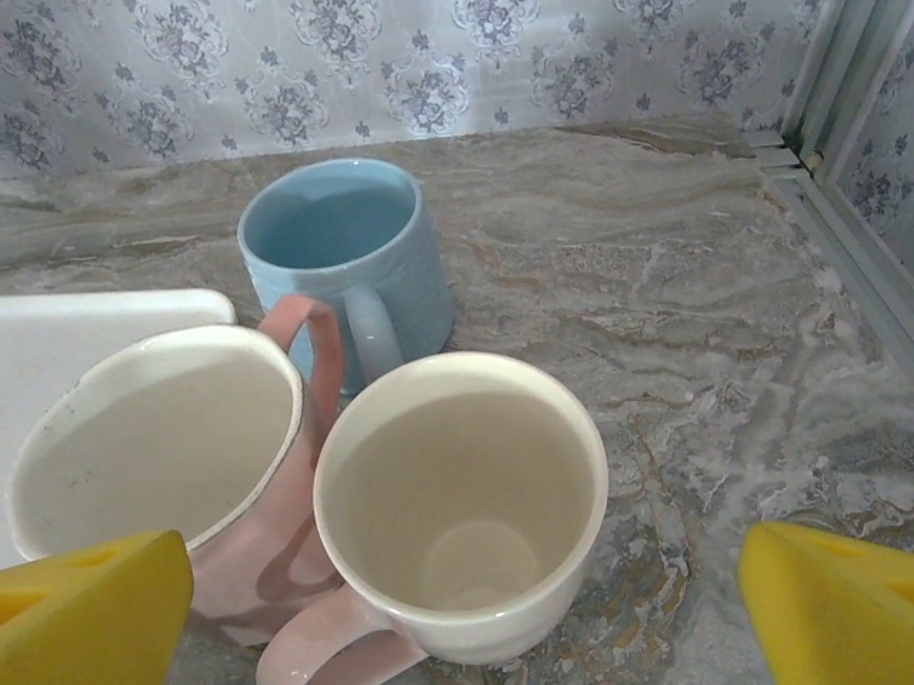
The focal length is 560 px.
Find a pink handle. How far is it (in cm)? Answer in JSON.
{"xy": [332, 632], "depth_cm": 14.2}
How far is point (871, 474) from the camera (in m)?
0.25
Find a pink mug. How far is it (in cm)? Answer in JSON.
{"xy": [157, 443], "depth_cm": 19.3}
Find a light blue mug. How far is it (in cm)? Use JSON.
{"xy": [343, 243], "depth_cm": 32.0}
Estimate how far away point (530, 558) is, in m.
0.23
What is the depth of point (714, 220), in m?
0.37
